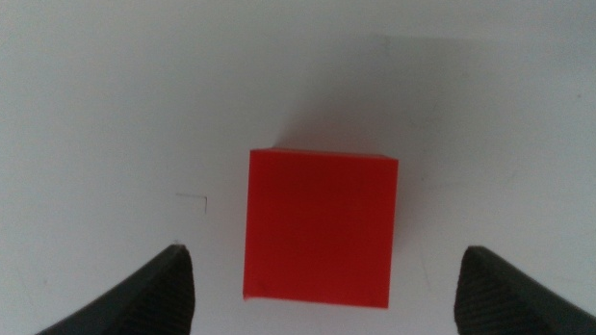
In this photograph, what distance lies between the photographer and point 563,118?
182 millimetres

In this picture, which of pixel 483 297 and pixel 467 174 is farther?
pixel 467 174

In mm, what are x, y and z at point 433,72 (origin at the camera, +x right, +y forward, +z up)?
(57, 184, 40)

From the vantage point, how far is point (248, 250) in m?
0.146

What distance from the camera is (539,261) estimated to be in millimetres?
189

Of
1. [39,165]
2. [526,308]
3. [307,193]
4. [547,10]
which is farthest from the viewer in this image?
[39,165]

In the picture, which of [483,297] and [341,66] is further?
[341,66]

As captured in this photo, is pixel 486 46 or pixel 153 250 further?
pixel 153 250

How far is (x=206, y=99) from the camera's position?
192mm

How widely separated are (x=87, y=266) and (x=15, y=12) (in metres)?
0.119

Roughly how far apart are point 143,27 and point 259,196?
10.0 centimetres

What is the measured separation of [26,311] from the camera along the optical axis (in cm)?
21.0

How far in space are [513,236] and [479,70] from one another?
73 mm

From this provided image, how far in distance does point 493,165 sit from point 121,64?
0.167 m

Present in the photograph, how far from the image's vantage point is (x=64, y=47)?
7.61 inches

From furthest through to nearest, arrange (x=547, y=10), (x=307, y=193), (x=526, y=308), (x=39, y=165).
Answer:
(x=39, y=165)
(x=547, y=10)
(x=307, y=193)
(x=526, y=308)

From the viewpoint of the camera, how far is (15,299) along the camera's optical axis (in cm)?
20.9

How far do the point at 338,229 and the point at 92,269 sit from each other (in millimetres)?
128

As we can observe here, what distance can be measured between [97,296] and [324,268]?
123mm

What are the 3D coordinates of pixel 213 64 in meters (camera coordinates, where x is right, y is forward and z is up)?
(-0.037, 0.189, 0.045)

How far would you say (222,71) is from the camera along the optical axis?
190 mm

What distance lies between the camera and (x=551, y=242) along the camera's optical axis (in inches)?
7.39

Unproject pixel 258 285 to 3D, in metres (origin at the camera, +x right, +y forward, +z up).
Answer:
(-0.013, 0.147, -0.040)
